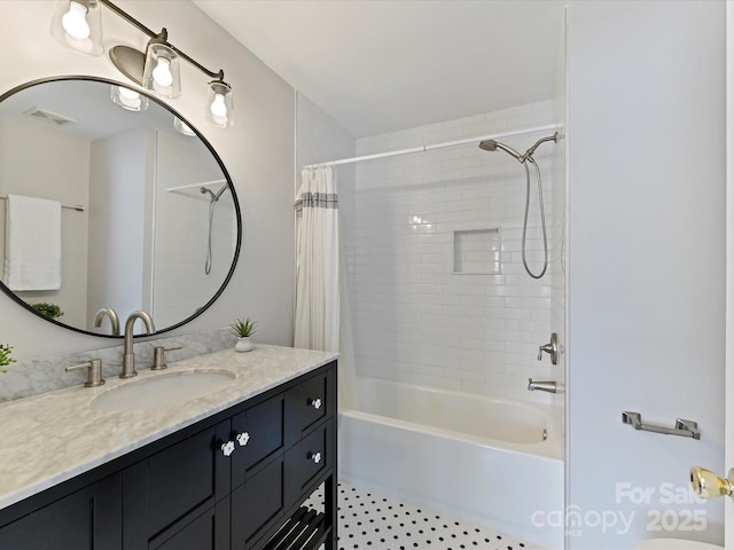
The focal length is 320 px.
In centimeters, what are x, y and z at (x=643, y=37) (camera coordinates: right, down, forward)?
(102, -88, 118)

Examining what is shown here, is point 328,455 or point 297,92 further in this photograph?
point 297,92

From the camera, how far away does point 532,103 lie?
7.45 ft

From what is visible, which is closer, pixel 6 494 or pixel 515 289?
pixel 6 494

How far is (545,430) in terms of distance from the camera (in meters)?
2.05

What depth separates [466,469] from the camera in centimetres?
169

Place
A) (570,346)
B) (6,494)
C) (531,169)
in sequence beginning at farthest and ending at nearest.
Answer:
(531,169)
(570,346)
(6,494)

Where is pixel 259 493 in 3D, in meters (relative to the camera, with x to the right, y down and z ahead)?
(-0.34, 0.70, 1.02)

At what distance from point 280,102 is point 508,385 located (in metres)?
2.49

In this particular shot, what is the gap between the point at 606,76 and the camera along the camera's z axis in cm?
124

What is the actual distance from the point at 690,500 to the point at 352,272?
7.60ft

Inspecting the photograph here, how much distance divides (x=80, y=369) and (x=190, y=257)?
599mm

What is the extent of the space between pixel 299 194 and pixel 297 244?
0.33 metres

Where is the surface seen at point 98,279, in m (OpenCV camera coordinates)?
(-0.96, 0.01, 1.14)

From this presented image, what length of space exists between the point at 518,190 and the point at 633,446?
5.55 ft

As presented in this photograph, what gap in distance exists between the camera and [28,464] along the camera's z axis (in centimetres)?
60

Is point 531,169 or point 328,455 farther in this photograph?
point 531,169

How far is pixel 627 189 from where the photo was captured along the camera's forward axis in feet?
3.94

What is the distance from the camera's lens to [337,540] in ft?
4.91

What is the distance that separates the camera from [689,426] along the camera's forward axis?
1096 millimetres

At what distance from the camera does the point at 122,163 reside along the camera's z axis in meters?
1.21

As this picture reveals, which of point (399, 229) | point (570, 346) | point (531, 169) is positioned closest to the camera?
point (570, 346)

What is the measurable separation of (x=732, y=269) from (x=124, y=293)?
1692 millimetres
